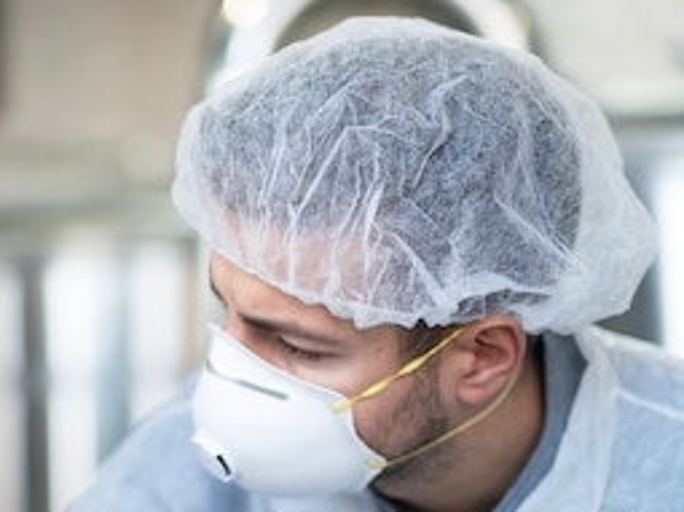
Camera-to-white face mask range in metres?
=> 1.70
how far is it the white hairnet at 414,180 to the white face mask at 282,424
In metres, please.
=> 0.15
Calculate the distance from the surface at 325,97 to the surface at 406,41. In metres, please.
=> 0.06
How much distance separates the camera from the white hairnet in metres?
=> 1.68
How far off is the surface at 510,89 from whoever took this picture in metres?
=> 1.70
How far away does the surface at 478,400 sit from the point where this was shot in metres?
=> 1.74
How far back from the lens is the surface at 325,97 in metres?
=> 1.70
